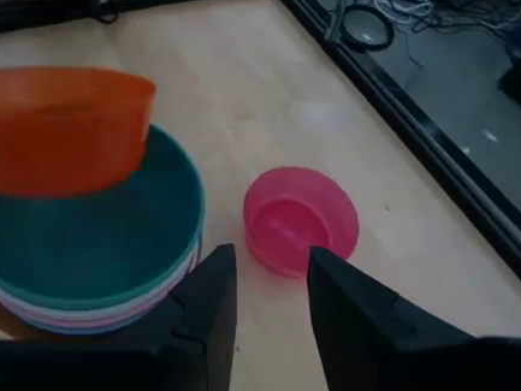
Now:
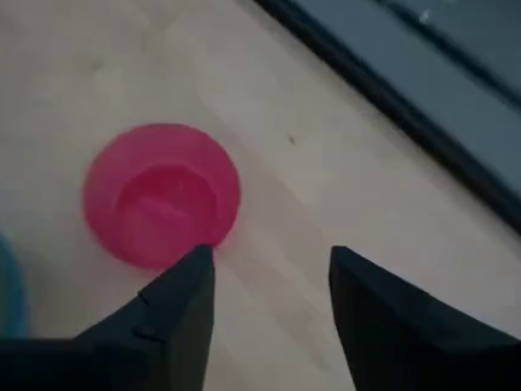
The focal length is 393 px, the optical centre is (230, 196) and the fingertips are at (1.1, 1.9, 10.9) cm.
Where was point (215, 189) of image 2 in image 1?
[329, 227]
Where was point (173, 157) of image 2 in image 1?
[300, 194]
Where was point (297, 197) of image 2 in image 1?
[387, 251]
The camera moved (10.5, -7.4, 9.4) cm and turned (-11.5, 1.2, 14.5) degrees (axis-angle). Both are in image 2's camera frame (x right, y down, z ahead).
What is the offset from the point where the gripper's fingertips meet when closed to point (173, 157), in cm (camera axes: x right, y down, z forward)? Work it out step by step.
In image 1: (300, 194)
Lens distortion: small
Corrected for the turn = (300, 194) rotated by (11.5, -1.2, -14.5) degrees = (280, 98)
Disparity in x = 280 - 173 = 107 px
Pixels from centre = 280 - 230 = 50 px
Depth = (focal length · move right - pixels from centre · move ahead) / disparity = (393 · 10.5 - 50 · 9.4) / 107 = (4126.5 - 470) / 107 = 3656.5 / 107 = 34.2 cm
Right of the camera = (x - centre x) · depth / focal length = (173 - 230) · 34.2 / 393 = -5.0 cm
Down from the camera = (y - centre y) · depth / focal length = (157 - 196) · 34.2 / 393 = -3.4 cm
Offset = (right, down, depth) - fingertips = (-5.0, -3.4, 34.2) - (1.1, 1.9, 10.9) = (-6.1, -5.3, 23.3) cm
Is that point where the fingertips would close? no
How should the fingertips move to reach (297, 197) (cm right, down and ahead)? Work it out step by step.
In image 1: (387, 251)
Lens distortion: small
Corrected for the turn = (387, 251) rotated by (11.5, -1.2, -14.5) degrees = (377, 133)
Disparity in x = 377 - 297 = 80 px
Pixels from centre = 377 - 230 = 147 px
Depth = (focal length · move right - pixels from centre · move ahead) / disparity = (393 · 10.5 - 147 · 9.4) / 80 = (4126.5 - 1381.8) / 80 = 2744.7 / 80 = 34.3 cm
Right of the camera = (x - centre x) · depth / focal length = (297 - 230) · 34.3 / 393 = 5.8 cm
Down from the camera = (y - centre y) · depth / focal length = (197 - 196) · 34.3 / 393 = 0.1 cm
Offset = (right, down, depth) - fingertips = (5.8, 0.1, 34.3) - (1.1, 1.9, 10.9) = (4.7, -1.8, 23.4) cm
Is that point where the fingertips would close? no
